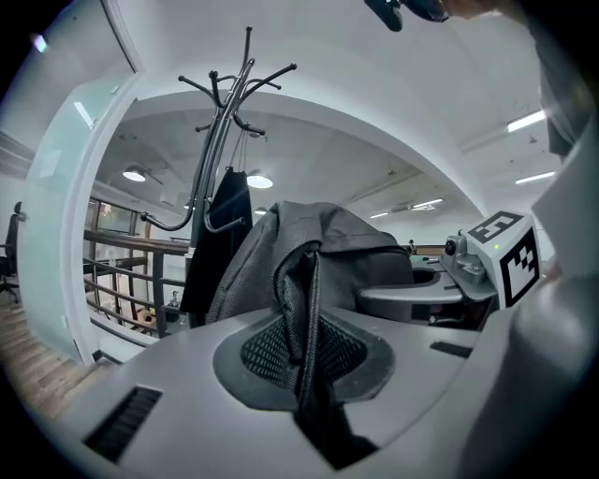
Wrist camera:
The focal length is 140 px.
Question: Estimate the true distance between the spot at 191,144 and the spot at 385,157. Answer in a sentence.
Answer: The distance from the spot at 191,144 to the spot at 385,157 is 4.74 meters.

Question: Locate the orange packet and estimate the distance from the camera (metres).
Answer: I don't see the orange packet anywhere in the frame.

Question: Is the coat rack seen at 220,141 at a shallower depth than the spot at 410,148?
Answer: Yes.

